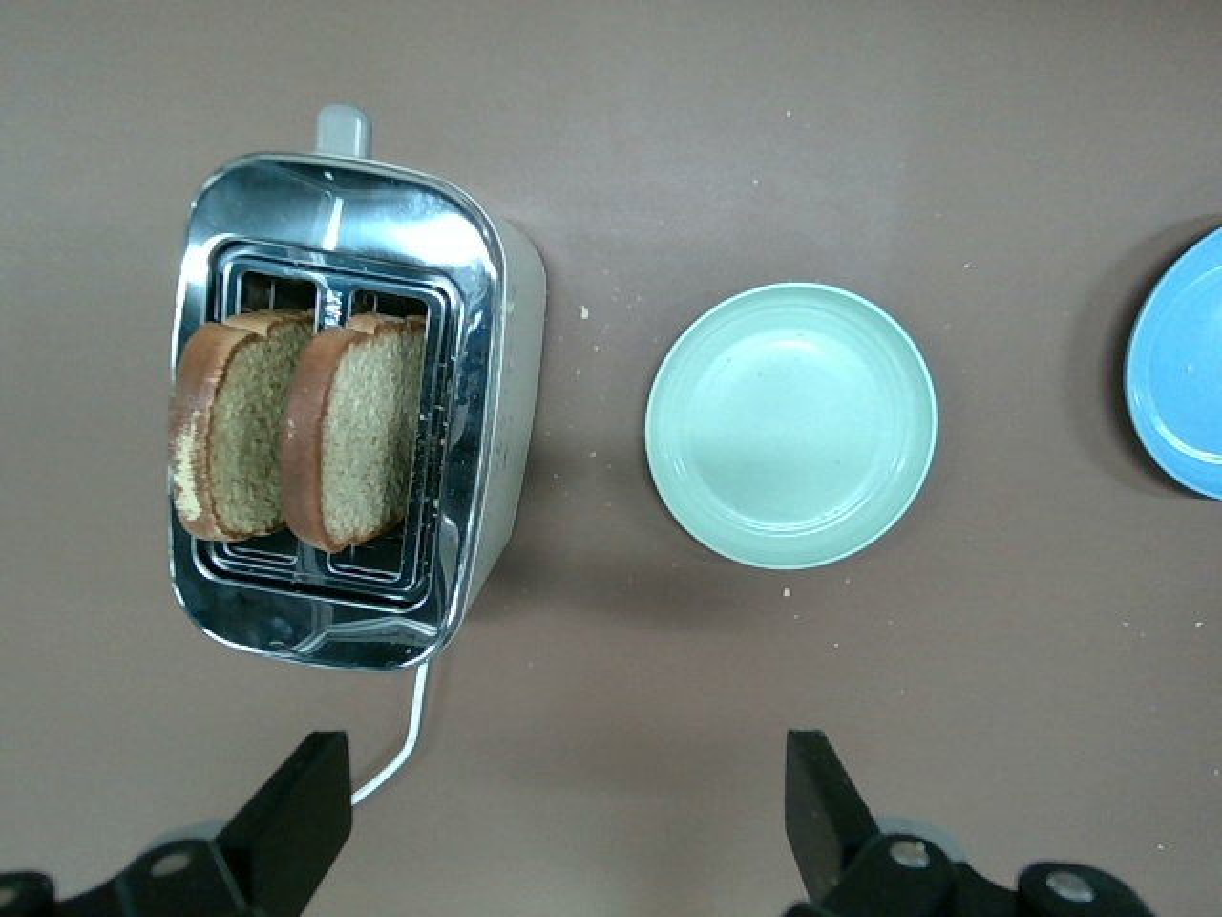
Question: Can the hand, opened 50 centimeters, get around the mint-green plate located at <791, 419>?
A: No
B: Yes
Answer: B

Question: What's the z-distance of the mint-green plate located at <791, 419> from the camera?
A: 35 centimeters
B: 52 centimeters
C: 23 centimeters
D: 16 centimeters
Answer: B

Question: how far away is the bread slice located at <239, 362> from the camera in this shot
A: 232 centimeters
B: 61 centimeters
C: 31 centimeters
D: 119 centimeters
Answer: C

